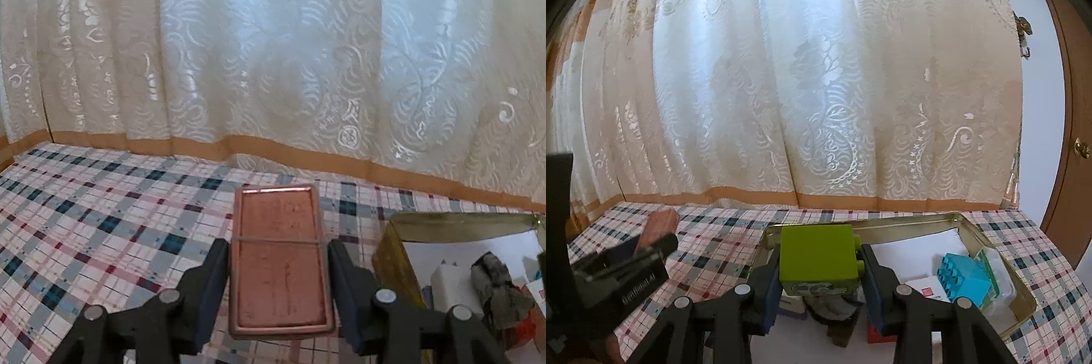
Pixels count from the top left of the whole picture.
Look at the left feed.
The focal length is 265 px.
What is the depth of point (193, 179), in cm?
33.0
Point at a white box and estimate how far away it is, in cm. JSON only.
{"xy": [447, 279], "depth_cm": 15.8}
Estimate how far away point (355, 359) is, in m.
0.151
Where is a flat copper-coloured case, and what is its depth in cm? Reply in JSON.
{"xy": [278, 259], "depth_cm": 10.6}
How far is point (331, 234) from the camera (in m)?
0.266
